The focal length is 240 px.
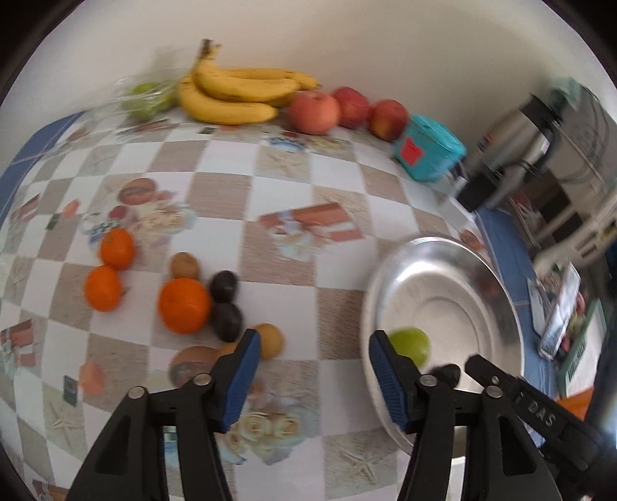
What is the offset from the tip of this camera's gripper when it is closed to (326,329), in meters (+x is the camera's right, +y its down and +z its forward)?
(0.011, 0.013, 0.060)

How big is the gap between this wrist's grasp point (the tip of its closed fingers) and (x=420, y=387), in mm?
71

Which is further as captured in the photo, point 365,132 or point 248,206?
point 365,132

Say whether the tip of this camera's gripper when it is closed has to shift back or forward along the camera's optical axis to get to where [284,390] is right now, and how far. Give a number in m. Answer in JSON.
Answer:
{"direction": "forward", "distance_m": 0.030}

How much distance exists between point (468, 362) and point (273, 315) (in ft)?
0.560

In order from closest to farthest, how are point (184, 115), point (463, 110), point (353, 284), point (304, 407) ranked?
point (304, 407) → point (353, 284) → point (184, 115) → point (463, 110)

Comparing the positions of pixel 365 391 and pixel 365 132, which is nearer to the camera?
pixel 365 391

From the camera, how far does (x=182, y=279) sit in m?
0.148

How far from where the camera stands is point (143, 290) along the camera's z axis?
6.42 inches

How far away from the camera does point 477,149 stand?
345 millimetres

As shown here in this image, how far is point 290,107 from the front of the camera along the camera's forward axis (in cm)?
28.2

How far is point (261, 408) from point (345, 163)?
0.978ft

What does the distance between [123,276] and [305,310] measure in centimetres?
16.8

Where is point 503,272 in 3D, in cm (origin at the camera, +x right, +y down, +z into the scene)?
(31.9, 0.1, 30.2)

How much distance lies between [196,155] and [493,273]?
0.399 meters

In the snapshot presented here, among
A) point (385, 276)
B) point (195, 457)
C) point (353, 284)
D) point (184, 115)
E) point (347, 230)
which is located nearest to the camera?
point (195, 457)

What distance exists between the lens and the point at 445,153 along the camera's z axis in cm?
27.2

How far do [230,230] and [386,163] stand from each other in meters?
0.257

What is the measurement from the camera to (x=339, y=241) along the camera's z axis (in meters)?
0.233

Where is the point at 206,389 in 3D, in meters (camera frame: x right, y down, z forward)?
(-0.035, 0.039, 0.065)

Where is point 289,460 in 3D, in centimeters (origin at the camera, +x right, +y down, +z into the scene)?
(-1.7, 14.1, 13.5)

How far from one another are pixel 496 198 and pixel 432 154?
0.231m

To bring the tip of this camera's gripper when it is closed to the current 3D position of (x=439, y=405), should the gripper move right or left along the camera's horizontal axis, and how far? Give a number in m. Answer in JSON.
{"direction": "right", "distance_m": 0.042}

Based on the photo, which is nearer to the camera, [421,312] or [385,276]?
[385,276]

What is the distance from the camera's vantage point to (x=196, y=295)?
14.6 centimetres

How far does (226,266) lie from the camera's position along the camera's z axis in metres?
0.193

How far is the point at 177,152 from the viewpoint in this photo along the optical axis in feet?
0.771
